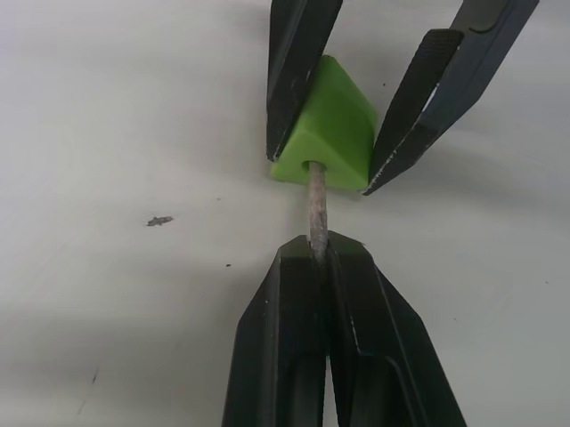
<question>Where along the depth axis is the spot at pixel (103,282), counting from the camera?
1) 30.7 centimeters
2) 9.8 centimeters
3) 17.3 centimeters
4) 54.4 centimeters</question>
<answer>2) 9.8 centimeters</answer>
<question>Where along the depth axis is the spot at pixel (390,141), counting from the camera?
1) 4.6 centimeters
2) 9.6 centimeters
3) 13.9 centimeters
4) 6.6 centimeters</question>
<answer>2) 9.6 centimeters</answer>
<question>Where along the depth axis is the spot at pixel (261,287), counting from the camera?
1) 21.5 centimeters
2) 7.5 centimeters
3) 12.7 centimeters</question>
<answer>2) 7.5 centimeters</answer>
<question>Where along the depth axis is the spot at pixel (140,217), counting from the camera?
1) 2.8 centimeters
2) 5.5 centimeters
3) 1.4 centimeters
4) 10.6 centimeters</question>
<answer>4) 10.6 centimeters</answer>
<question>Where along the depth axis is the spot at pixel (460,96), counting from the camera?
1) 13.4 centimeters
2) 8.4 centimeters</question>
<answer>2) 8.4 centimeters</answer>
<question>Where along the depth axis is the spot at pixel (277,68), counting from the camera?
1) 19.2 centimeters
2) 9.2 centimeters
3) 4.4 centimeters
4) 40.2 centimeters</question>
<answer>2) 9.2 centimeters</answer>
